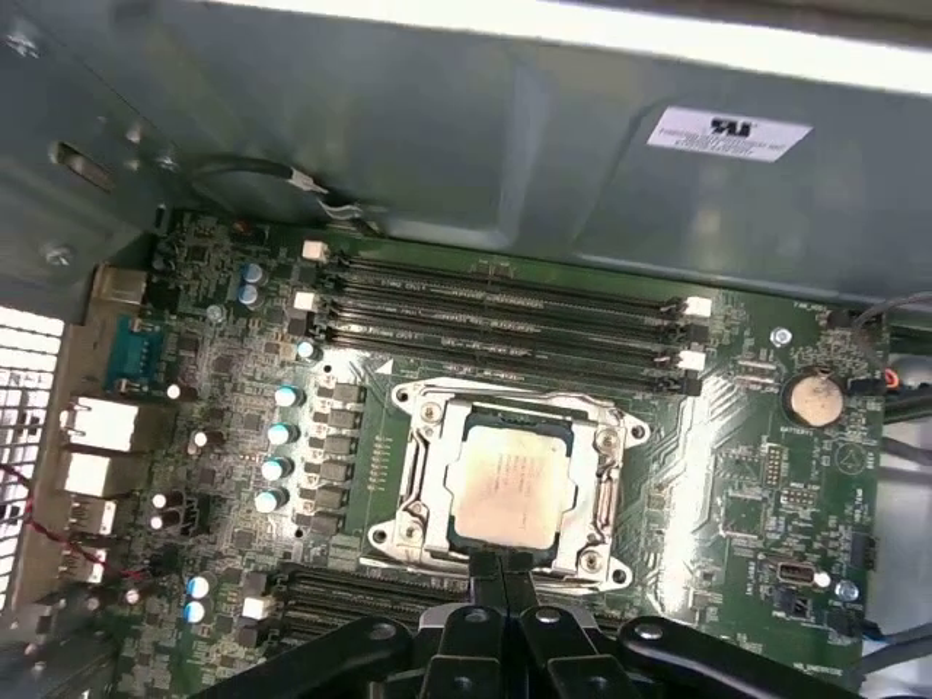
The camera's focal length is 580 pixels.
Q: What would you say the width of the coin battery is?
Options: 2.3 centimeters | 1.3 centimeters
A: 2.3 centimeters
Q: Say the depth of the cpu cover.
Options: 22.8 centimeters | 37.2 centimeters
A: 22.8 centimeters
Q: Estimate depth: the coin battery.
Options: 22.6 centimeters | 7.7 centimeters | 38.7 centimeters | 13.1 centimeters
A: 22.6 centimeters
